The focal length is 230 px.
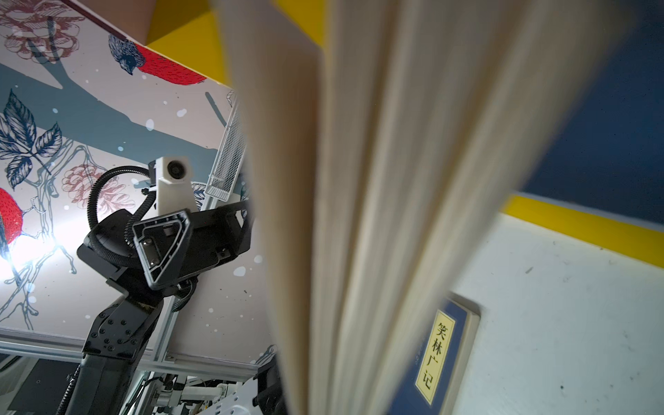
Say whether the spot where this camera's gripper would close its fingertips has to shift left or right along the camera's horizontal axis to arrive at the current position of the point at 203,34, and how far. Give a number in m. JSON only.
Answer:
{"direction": "left", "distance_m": 0.122}

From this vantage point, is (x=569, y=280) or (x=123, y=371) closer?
(x=569, y=280)

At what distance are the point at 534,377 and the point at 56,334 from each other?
96.1 cm

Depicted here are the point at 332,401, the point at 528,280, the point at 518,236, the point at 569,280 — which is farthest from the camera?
the point at 518,236

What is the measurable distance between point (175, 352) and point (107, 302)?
0.21 m

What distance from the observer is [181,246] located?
0.22 metres

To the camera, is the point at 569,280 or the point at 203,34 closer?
the point at 569,280

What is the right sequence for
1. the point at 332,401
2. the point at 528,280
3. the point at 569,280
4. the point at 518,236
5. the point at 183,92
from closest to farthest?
the point at 332,401 → the point at 569,280 → the point at 528,280 → the point at 518,236 → the point at 183,92

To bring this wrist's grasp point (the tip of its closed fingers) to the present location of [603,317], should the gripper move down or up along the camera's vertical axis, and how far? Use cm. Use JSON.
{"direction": "down", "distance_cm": 2.9}

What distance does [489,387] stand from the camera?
0.746 ft

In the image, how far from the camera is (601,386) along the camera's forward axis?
0.17 meters

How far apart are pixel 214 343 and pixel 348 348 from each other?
0.79 m

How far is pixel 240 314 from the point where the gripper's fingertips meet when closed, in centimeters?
70.4

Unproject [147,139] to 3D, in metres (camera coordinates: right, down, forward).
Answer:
(-0.440, -0.144, 0.560)

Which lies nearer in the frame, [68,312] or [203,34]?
[203,34]

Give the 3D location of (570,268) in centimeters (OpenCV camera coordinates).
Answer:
(20.6, 5.2, 20.1)

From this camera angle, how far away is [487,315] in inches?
9.84

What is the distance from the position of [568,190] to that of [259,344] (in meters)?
0.82

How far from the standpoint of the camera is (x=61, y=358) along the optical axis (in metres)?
0.57

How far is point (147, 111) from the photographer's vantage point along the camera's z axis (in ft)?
1.80

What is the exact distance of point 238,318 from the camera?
69.4cm

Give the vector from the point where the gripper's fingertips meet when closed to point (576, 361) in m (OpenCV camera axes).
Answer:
(0.192, 0.064, 0.086)

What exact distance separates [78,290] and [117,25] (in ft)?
2.29

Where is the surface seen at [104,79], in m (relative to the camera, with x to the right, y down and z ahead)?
(-0.504, -0.259, 0.519)

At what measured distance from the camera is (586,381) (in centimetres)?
17.3

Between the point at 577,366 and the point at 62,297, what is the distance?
94.6 cm

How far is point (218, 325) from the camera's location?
0.68 m
